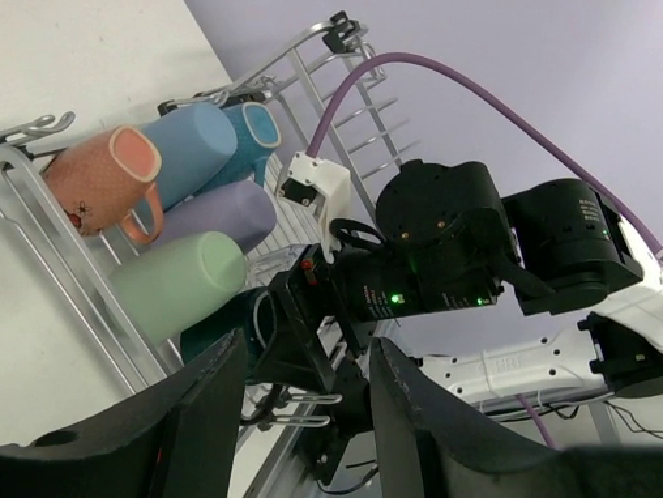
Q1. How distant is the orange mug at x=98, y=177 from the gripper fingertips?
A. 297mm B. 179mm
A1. A

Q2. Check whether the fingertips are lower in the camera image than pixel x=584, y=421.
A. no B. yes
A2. A

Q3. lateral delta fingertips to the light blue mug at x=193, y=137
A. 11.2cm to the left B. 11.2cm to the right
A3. A

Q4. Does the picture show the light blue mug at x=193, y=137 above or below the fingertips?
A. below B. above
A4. B

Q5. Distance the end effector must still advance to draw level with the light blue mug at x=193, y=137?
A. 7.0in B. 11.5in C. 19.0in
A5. B

